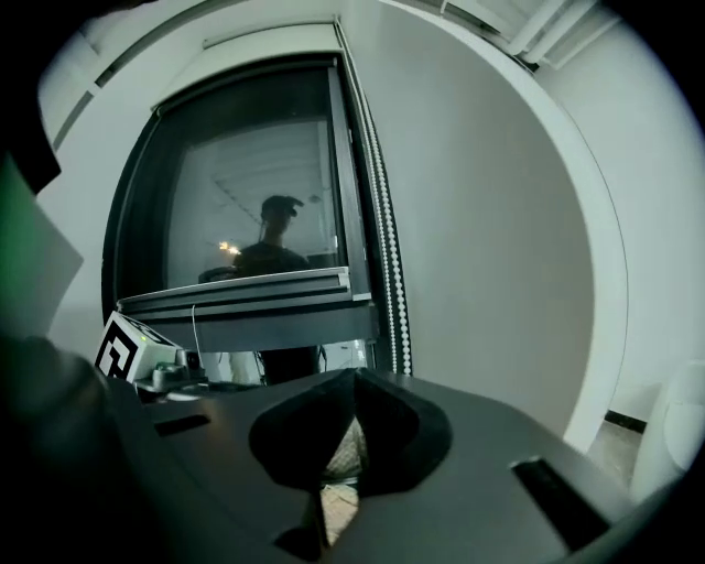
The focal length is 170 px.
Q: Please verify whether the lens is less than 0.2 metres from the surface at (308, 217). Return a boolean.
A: false
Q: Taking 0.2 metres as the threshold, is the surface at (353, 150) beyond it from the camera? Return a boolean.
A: true
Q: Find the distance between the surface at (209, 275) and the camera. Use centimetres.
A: 27.6 centimetres, roughly.
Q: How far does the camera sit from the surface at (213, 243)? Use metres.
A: Looks like 0.283 metres.
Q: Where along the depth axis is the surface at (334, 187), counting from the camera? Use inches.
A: 12.2 inches.
